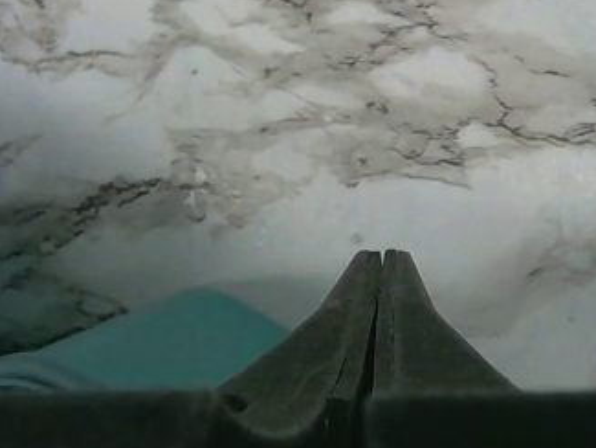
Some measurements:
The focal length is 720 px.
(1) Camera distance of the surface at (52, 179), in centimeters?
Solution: The camera is 29.6 cm from the surface at (52, 179).
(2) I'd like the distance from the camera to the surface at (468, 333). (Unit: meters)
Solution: It's 0.271 m away.
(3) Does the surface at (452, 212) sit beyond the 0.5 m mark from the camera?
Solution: No.
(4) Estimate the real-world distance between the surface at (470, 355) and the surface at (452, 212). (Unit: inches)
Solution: 7.3 in
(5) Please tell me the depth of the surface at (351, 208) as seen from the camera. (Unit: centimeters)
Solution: Maybe 27.6 cm.
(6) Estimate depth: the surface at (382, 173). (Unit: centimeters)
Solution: 27.3 cm from the camera.
